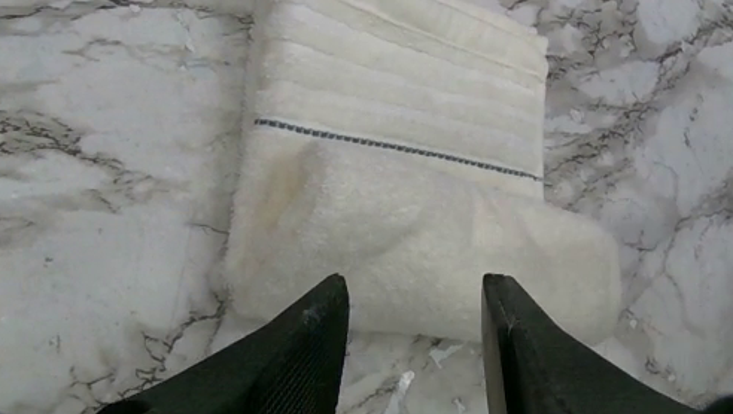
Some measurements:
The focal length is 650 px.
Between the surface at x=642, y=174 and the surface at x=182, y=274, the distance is 27.0 cm.
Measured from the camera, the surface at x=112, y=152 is 24.6 cm away.
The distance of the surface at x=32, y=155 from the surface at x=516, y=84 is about 20.7 cm.
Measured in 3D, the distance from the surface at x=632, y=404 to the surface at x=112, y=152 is 21.7 cm.
